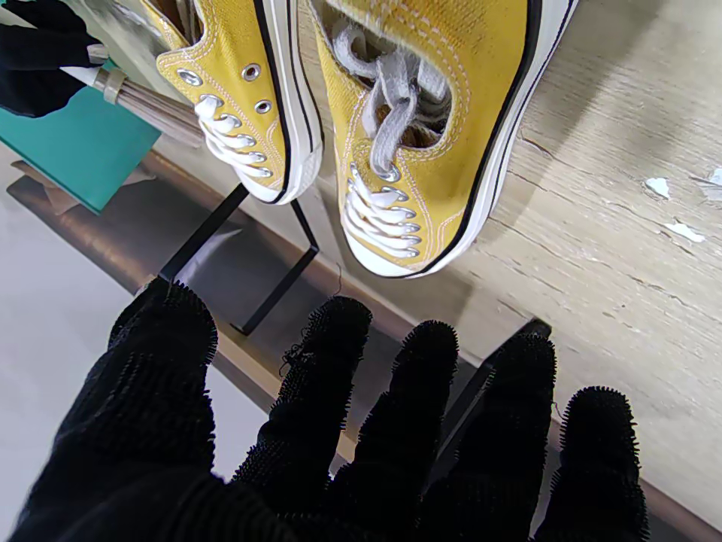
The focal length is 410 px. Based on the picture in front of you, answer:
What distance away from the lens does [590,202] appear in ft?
0.585

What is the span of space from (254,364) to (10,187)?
2.349ft

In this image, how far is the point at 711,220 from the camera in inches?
5.84

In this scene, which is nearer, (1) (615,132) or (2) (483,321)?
(1) (615,132)

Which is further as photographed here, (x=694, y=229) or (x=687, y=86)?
(x=694, y=229)

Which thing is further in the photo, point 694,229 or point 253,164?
point 253,164

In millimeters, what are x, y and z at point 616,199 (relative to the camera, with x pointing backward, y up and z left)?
(-169, 28, -102)

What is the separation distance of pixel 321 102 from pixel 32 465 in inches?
24.80

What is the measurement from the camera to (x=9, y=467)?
20.97 inches

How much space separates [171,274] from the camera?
0.356 metres

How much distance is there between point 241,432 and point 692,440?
487mm

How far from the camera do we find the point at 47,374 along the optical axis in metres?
0.590

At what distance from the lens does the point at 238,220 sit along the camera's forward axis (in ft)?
2.230

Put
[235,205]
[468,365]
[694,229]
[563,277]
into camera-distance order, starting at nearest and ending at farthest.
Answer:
1. [694,229]
2. [563,277]
3. [235,205]
4. [468,365]

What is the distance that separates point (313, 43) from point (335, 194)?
165 mm

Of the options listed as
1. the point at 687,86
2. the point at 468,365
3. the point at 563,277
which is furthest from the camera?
the point at 468,365

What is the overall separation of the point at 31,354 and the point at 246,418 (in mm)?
356

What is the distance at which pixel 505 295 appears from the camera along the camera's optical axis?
30.7cm

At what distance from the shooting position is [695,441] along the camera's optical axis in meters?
0.295

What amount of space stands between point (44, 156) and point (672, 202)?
0.561 meters

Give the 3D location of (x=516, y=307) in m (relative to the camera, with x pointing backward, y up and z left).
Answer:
(-0.313, -0.028, -0.116)

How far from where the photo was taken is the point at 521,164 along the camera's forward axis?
0.187m

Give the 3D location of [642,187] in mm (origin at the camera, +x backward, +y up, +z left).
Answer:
(-156, 30, -104)
